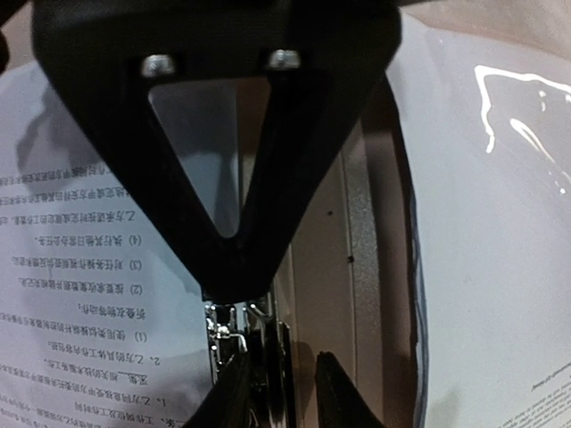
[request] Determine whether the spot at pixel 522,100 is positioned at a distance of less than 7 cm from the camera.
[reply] No.
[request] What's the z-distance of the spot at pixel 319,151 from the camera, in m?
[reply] 0.06 m.
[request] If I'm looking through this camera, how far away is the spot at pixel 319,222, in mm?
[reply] 104 mm.
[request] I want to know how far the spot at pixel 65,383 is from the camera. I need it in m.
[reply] 0.09 m.
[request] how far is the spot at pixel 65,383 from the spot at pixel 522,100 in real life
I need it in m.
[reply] 0.25 m.
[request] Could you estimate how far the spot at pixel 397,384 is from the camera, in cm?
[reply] 10 cm.
